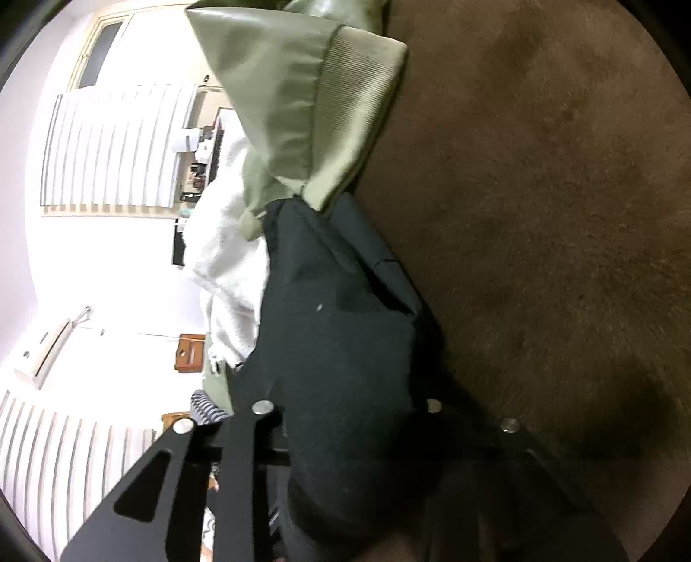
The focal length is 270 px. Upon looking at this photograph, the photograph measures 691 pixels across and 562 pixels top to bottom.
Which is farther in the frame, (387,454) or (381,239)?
(381,239)

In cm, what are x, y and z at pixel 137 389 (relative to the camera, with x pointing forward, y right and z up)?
(129.2, -140.3, -69.6)

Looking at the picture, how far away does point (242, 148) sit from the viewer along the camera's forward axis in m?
0.410

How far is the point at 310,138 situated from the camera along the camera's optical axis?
0.678 ft

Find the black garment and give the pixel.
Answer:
[340,358]

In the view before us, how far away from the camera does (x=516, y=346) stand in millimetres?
86

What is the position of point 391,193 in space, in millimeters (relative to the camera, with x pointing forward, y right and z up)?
(167, 31, 62)

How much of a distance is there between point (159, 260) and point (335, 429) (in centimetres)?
221.7

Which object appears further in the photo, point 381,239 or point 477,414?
point 381,239

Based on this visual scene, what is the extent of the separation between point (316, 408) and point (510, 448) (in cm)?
6.4

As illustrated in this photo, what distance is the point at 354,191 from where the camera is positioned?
0.211 m

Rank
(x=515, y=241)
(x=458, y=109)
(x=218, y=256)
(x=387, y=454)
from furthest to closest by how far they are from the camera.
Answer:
(x=218, y=256), (x=458, y=109), (x=515, y=241), (x=387, y=454)

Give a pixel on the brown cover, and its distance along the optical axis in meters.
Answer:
(561,216), 0.069 meters

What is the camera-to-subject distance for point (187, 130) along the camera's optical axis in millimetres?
1321

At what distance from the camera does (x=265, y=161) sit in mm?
268

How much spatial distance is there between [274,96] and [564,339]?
0.248 meters

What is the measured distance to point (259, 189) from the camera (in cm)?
36.2

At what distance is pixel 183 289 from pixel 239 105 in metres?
2.072

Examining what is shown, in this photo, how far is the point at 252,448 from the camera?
0.062 m
